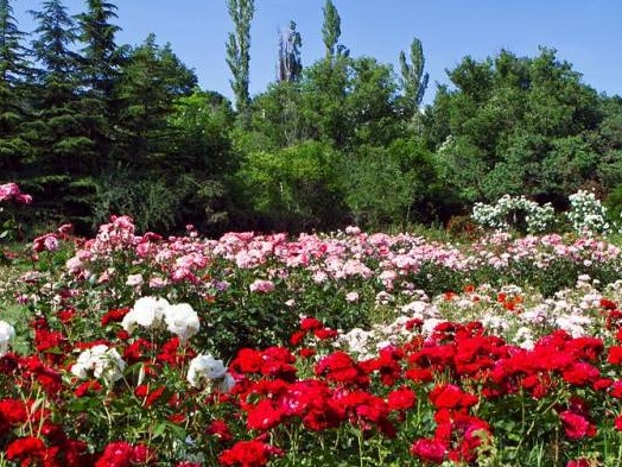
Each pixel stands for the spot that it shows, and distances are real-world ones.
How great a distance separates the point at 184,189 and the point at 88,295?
13.2 meters

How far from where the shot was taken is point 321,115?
29.8 m

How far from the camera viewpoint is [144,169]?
19.5 meters

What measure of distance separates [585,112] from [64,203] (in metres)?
17.0

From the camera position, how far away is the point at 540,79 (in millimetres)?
27224

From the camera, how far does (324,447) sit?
7.57ft

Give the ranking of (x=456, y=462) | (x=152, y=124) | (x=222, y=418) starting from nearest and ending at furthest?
(x=456, y=462)
(x=222, y=418)
(x=152, y=124)

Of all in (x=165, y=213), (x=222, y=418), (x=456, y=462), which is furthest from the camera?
(x=165, y=213)

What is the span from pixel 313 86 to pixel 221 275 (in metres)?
25.4

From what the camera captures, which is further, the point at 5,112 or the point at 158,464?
the point at 5,112

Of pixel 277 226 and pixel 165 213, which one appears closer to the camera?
pixel 165 213

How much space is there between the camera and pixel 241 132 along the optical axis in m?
29.1

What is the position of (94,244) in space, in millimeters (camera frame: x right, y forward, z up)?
(-1662, 5755, -82)

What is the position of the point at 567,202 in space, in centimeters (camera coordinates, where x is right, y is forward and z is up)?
(803, 2373, 97)

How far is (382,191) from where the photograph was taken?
22247mm

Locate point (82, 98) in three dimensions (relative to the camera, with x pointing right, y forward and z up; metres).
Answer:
(-6.05, 19.84, 3.58)

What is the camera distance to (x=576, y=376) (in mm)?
2407

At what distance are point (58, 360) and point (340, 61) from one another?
93.5 ft

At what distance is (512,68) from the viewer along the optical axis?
95.2 feet

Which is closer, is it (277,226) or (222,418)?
(222,418)

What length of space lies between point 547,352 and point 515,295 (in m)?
5.05

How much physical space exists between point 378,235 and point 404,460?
6.28m

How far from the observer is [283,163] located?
22957 mm
